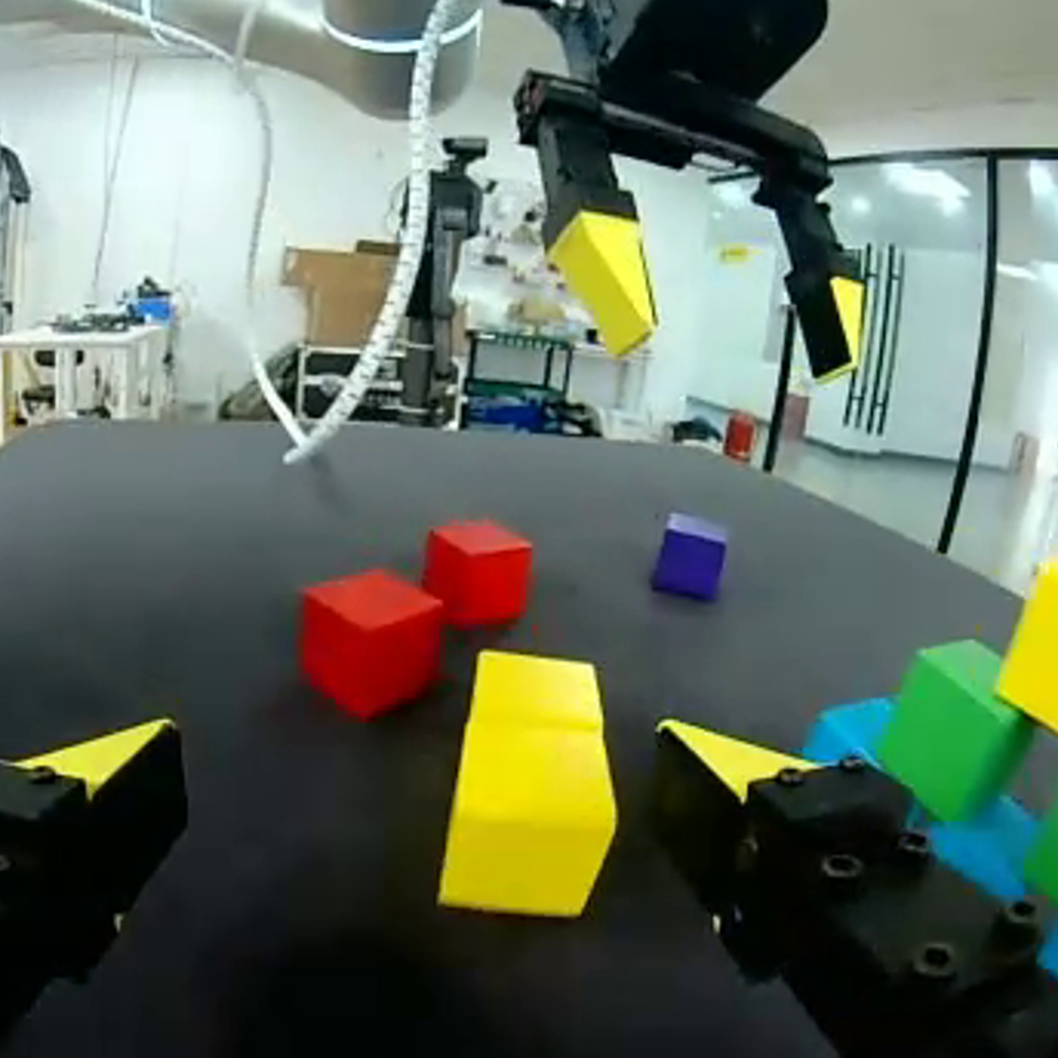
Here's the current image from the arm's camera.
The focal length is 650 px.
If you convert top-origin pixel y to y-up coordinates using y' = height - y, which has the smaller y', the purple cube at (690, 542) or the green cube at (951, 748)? the green cube
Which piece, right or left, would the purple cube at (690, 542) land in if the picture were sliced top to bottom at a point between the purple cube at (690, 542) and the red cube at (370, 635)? right
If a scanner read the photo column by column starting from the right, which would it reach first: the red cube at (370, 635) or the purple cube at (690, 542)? the purple cube
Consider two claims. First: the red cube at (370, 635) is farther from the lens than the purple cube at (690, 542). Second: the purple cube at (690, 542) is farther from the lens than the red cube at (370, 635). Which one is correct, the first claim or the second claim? the second claim
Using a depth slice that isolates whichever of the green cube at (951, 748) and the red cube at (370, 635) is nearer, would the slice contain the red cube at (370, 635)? no
